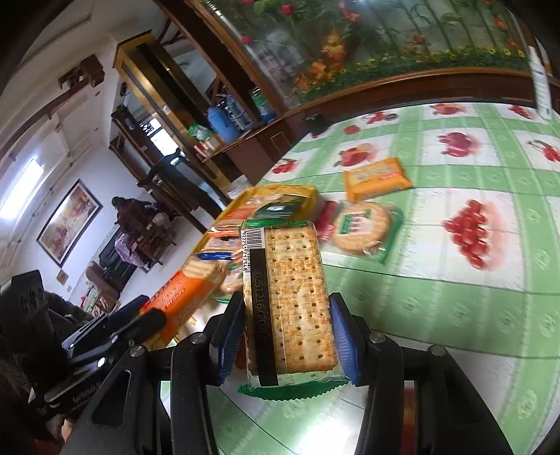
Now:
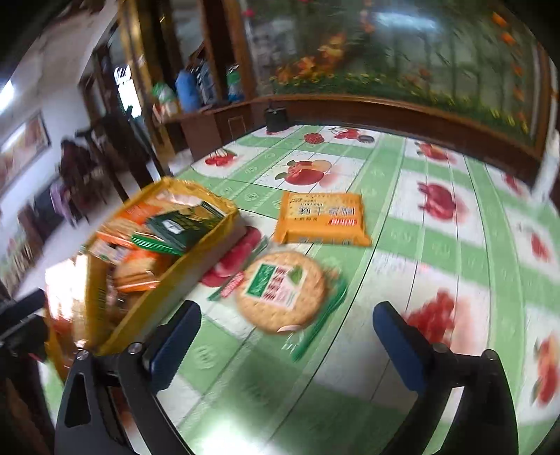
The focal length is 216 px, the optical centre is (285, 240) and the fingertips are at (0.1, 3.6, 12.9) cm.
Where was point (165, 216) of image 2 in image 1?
[263, 207]
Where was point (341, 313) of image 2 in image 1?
[403, 231]
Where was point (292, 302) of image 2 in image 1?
[370, 229]
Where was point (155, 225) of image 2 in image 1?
[262, 210]
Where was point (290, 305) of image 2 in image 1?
[369, 231]
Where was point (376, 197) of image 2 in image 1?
[409, 156]
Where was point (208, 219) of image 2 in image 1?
[296, 199]
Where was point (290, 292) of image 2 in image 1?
[367, 224]
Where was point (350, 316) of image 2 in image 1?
[410, 231]
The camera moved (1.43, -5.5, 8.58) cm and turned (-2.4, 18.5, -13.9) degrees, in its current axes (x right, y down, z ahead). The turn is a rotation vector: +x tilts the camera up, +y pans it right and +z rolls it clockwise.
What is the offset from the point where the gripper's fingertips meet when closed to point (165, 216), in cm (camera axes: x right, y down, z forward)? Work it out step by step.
Match in image 1: (263, 207)
Lens distortion: too large to triangulate
Estimated depth: about 18.0 cm
Right of the camera: about -11.3 cm
Down from the camera: about -2.3 cm
Offset = (right, down, depth) - fingertips = (-11.3, -2.3, 18.0) - (0.1, 3.6, 12.9) = (-11.4, -5.9, 5.1) cm
Would closing now pinch that exact spot? no
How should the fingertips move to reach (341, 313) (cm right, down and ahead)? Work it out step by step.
Match in image 1: (403, 231)
Lens distortion: large, but it mostly cancels out here
Corrected for the turn = (403, 231) rotated by (2.4, -18.5, 13.9) degrees = (324, 241)
Shift in y = 241 - 313 = -72 px
Pixels from centre = 241 - 240 = 1 px
Depth = (focal length * move down - pixels from centre * move ahead) / shift = (216 * (-5.5) - 1 * 8.58) / (-72) = (-1188 - 8.58) / (-72) = -1196.58 / (-72) = 16.6 cm
Right of the camera: about 4.7 cm
Down from the camera: about 6.0 cm
Offset = (right, down, depth) - fingertips = (4.7, 6.0, 16.6) - (0.1, 3.6, 12.9) = (4.6, 2.4, 3.7) cm
Would closing now pinch that exact spot? no
